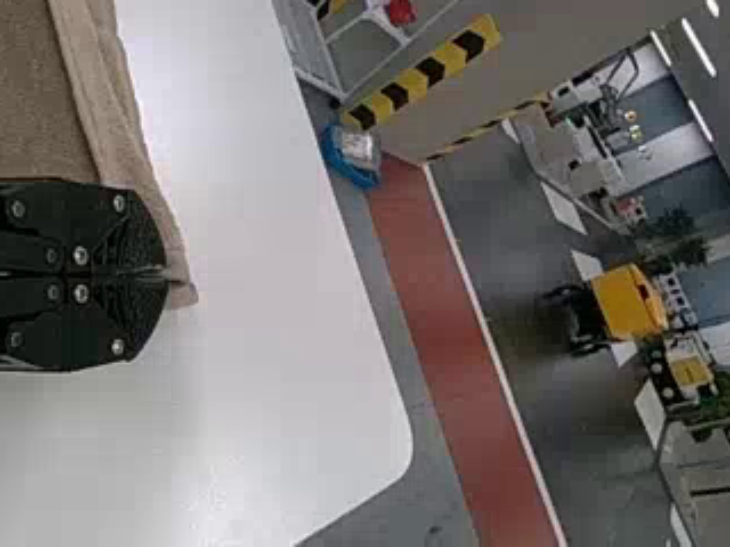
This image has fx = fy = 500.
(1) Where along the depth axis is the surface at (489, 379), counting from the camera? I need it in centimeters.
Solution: 273.4 cm
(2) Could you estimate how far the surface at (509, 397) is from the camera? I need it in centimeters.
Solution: 286.9 cm
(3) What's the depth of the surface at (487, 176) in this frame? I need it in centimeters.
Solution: 441.9 cm
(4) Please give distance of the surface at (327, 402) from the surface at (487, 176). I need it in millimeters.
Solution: 4317 mm
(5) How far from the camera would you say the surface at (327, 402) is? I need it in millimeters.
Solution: 350 mm
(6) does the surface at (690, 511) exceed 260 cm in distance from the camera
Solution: yes
